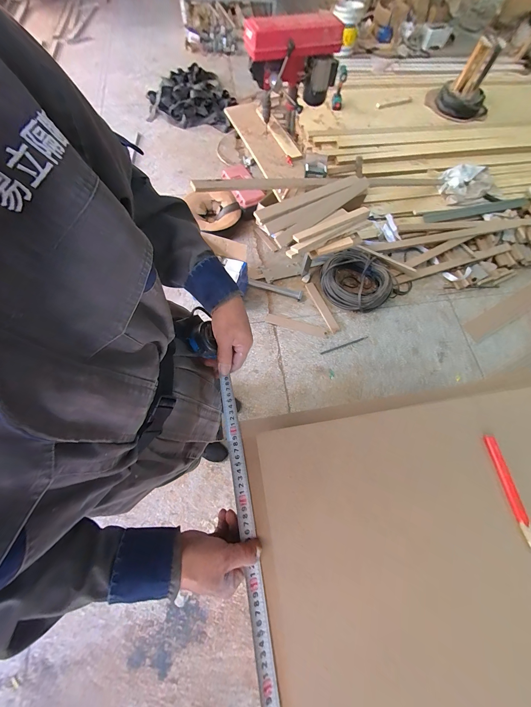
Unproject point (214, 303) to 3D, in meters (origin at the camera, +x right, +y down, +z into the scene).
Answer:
(-0.080, -0.078, 0.390)

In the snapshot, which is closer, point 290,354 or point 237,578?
point 237,578

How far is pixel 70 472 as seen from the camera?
0.206 m

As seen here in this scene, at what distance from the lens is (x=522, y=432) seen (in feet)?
1.274

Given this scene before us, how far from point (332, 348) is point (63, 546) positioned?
1.430 m

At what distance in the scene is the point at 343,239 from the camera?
120.9 cm

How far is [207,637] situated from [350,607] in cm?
125.7

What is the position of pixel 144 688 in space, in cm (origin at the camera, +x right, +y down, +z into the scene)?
(-49.4, 136.5, 100.8)

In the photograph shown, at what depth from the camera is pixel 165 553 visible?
1.011 feet

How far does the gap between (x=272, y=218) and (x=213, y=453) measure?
1.242 meters

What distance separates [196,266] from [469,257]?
6.923ft

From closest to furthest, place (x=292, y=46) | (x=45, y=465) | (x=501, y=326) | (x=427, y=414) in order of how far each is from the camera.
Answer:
(x=45, y=465)
(x=427, y=414)
(x=292, y=46)
(x=501, y=326)

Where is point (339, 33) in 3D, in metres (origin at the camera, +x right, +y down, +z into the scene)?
(0.367, -1.591, 1.231)

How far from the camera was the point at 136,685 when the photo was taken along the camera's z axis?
101.2cm

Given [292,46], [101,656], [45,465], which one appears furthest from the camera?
[292,46]

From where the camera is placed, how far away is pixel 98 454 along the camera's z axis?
8.80 inches

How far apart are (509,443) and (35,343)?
23.45 inches

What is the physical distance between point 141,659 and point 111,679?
0.130m

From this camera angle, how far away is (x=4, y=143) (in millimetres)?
141

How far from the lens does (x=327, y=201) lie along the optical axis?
1.345m

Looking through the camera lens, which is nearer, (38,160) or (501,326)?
(38,160)

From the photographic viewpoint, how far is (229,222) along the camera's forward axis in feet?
6.093

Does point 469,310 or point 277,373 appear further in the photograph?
point 469,310
